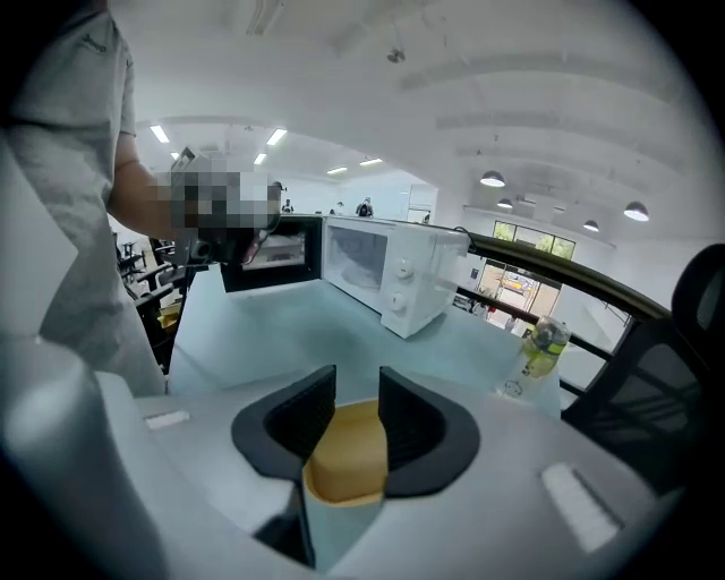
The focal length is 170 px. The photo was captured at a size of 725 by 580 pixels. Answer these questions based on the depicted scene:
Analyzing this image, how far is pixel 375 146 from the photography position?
277.0 centimetres

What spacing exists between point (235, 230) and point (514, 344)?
2.372ft

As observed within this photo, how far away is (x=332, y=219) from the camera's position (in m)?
0.583

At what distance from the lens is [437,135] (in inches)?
133.41

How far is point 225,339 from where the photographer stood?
35.6 cm

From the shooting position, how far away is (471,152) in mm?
3698

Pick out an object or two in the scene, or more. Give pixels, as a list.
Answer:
- container (346, 462)

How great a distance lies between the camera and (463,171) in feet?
15.420

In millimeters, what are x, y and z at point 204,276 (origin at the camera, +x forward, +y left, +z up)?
(665, 745, 37)

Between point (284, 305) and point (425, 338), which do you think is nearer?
point (425, 338)

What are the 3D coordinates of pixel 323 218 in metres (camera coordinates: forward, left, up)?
(0.608, 0.131, 0.248)

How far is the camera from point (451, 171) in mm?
4336

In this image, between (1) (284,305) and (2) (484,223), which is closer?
(1) (284,305)

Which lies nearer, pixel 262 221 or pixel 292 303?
pixel 262 221

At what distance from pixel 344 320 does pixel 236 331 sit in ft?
0.973

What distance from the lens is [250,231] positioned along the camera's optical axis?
0.189m

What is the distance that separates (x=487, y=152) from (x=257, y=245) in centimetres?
606.9

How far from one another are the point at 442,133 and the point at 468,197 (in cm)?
307.3
